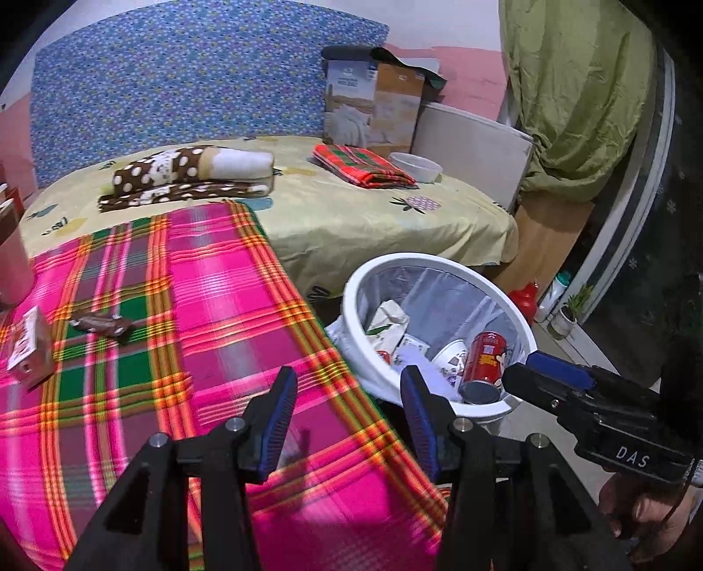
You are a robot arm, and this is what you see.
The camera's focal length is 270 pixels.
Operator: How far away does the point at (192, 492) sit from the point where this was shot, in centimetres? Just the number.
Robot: 11.8
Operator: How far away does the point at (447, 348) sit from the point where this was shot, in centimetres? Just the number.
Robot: 34.6
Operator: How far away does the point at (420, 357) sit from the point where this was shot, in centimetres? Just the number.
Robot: 33.3
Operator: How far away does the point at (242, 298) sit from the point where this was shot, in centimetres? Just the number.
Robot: 25.3
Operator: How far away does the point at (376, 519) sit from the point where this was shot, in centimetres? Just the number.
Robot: 13.0
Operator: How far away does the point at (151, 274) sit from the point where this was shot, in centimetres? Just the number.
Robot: 25.1
